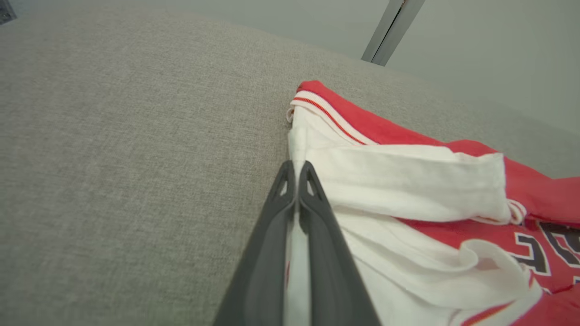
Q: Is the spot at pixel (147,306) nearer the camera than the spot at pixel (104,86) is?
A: Yes.
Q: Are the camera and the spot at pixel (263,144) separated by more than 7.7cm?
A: Yes.
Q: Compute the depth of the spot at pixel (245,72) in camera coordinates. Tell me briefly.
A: Maybe 20.3cm.
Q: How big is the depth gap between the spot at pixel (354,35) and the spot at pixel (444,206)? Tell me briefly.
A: 44.2cm, approximately.
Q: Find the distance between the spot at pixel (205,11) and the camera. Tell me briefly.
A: Looks like 54.1cm.
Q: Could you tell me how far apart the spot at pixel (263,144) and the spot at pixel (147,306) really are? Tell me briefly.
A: approx 10.2cm
